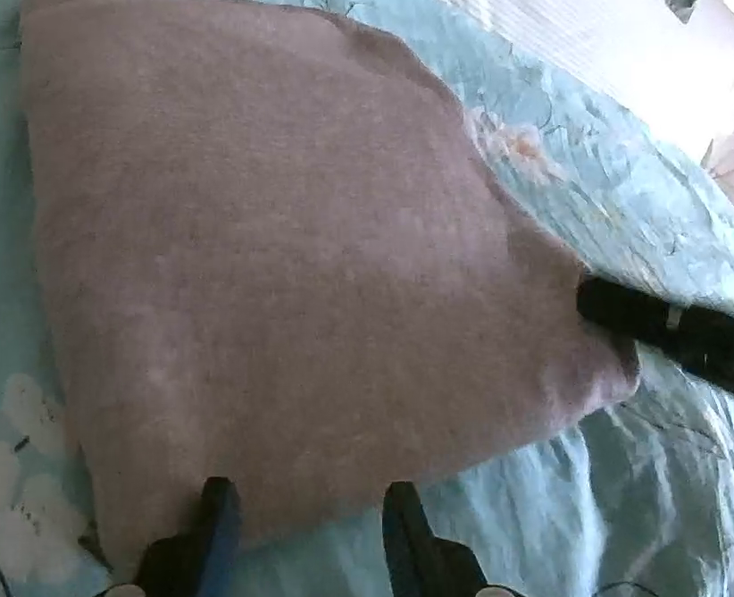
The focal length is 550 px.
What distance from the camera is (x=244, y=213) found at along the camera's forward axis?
0.480 ft

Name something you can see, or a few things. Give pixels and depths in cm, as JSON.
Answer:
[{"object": "mauve knit garment", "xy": [268, 255], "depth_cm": 14.4}]

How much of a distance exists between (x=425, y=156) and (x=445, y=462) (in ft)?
0.460

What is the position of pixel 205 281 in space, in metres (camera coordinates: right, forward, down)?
(-0.037, 0.125, -0.004)

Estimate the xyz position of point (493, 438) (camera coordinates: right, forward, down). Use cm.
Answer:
(4.0, 16.6, 4.3)

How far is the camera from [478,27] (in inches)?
24.83

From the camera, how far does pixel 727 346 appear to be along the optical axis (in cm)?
15.1

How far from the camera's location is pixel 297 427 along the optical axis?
0.122 metres

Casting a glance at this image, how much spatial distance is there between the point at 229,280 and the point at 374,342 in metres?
0.047

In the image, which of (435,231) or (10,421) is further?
(435,231)

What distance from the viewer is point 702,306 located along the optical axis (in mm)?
160

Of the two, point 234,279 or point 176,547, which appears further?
point 234,279

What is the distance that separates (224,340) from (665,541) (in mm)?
222

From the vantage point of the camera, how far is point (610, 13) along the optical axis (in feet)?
2.290

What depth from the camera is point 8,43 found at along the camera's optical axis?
224 millimetres

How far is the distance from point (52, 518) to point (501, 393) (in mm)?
138

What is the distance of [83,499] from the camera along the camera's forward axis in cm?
11.4
